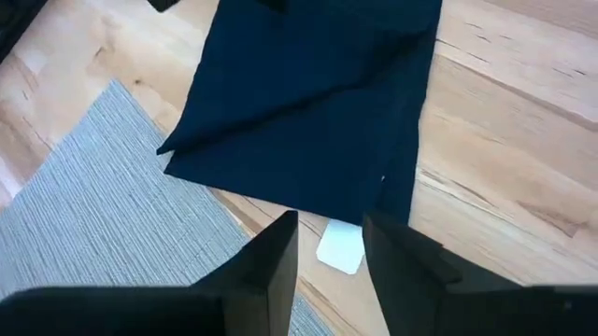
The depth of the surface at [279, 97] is 29.3 centimetres.
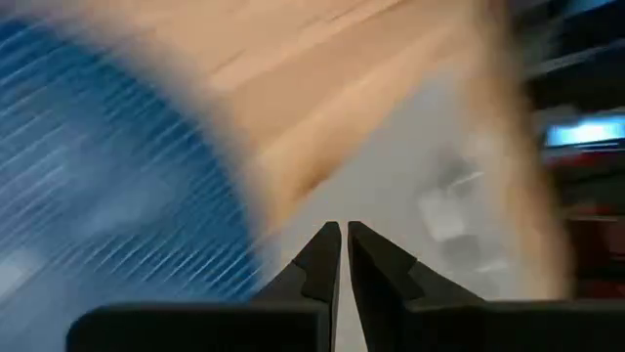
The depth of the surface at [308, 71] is 24.7 centimetres.
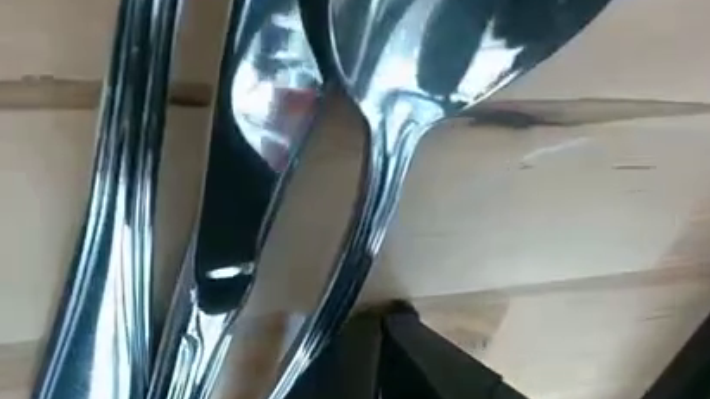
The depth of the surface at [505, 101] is 8.7 centimetres.
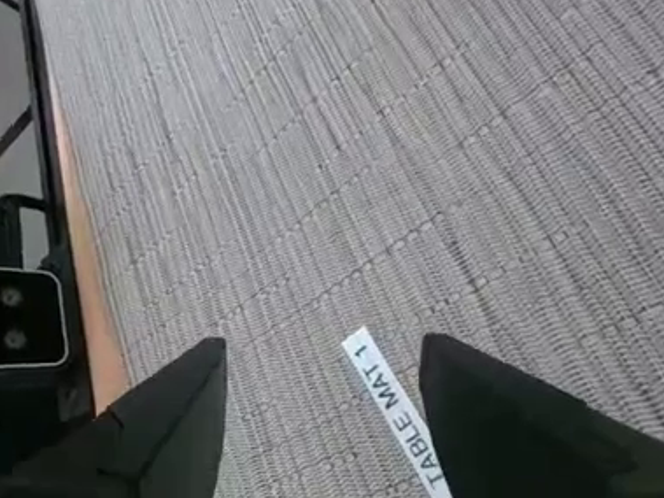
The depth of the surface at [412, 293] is 14.9 centimetres.
